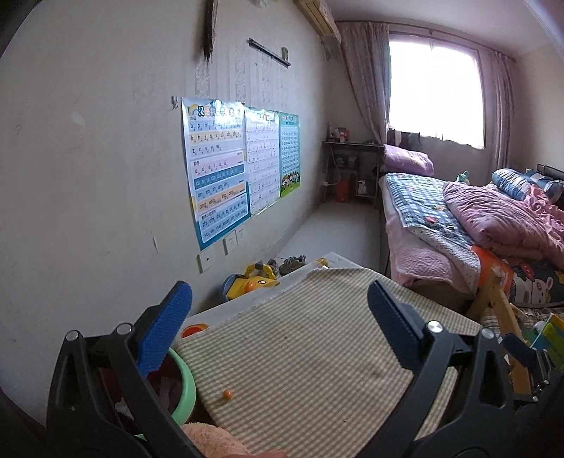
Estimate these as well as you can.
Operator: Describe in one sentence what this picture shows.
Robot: A gripper with blue-padded fingers reaches into a bedroom with posters on a pale wall, a striped surface in front, and a bed heaped with bedding near a curtained window.
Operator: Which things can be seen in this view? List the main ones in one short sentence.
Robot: I can see wall posters, a bright window with curtains, a bed with colourful bedding, a striped mat, a green-rimmed container and gripper fingers.
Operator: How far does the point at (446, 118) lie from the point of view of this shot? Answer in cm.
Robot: 191.7 centimetres.
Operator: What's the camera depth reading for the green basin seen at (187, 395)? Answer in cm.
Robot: 23.4 centimetres.
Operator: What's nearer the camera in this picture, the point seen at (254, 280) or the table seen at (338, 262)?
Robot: The table.
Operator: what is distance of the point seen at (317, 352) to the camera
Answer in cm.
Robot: 35.6 centimetres.
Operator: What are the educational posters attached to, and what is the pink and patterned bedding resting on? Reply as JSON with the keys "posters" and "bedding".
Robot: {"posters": "wall", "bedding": "bed"}
